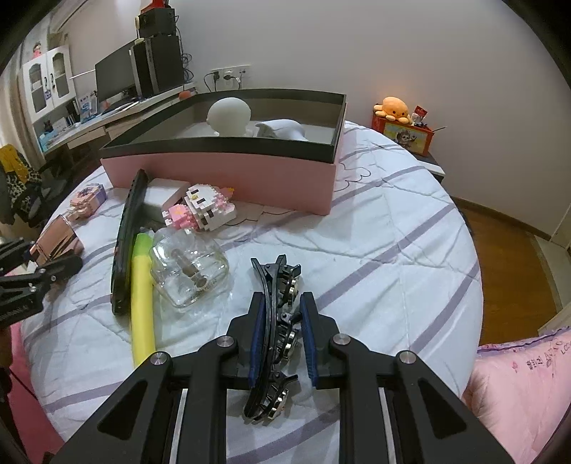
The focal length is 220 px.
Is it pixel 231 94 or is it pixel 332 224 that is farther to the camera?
pixel 231 94

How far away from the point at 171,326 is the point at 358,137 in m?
0.310

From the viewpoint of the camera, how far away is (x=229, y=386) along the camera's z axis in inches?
2.42

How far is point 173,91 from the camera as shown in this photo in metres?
0.877

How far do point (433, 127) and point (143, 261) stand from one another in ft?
4.905

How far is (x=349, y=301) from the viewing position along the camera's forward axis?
116 mm

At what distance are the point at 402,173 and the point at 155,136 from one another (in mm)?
344

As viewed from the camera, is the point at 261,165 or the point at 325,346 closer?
the point at 325,346

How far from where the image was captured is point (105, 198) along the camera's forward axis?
0.655ft

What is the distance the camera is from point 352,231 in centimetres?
15.2

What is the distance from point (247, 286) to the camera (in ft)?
0.413

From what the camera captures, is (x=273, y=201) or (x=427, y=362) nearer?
(x=427, y=362)

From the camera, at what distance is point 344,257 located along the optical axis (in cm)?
13.7

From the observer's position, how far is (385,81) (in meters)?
0.855

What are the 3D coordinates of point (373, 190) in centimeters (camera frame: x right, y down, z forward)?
(8.6, -5.0, 18.7)

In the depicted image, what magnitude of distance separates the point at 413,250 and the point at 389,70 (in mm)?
1246

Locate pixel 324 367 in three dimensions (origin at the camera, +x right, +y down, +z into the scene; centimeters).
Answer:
(1.4, 4.1, 6.4)

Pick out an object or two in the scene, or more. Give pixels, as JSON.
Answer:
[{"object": "clear glass bottle", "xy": [189, 271]}]
